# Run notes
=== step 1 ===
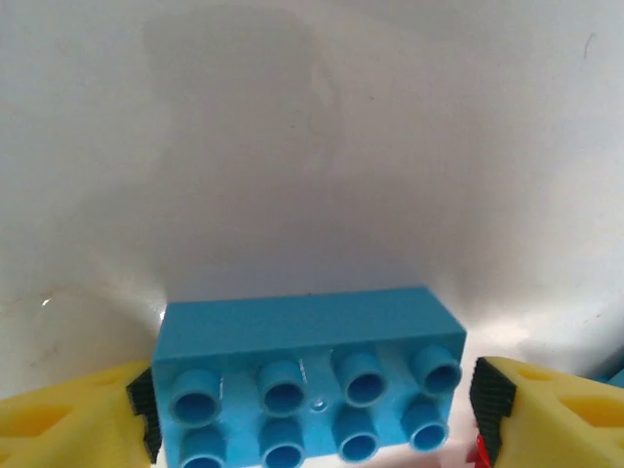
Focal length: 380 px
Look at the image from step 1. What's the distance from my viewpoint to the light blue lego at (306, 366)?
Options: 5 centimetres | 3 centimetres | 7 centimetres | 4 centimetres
7 centimetres
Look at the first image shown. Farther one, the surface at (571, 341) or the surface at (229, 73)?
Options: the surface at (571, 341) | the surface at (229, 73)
the surface at (571, 341)
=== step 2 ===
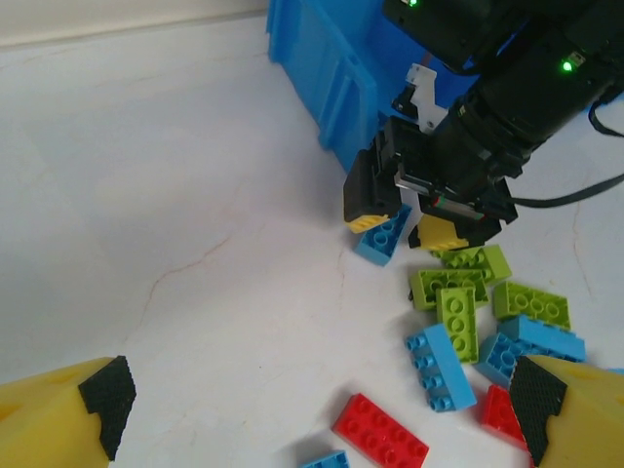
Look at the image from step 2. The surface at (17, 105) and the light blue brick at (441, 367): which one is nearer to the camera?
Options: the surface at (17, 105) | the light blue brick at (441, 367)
the light blue brick at (441, 367)
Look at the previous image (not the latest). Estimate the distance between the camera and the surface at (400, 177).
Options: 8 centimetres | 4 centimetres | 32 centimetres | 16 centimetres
8 centimetres
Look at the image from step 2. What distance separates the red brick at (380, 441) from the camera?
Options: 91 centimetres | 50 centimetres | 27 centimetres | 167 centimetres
27 centimetres
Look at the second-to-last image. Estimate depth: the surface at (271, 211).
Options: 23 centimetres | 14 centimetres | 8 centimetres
8 centimetres
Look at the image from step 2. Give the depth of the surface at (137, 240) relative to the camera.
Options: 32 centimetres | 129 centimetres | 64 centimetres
32 centimetres
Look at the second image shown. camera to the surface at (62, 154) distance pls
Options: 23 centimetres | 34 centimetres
34 centimetres
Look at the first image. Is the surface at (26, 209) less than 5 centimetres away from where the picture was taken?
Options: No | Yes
No
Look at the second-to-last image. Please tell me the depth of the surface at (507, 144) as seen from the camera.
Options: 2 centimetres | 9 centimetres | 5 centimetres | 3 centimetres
9 centimetres
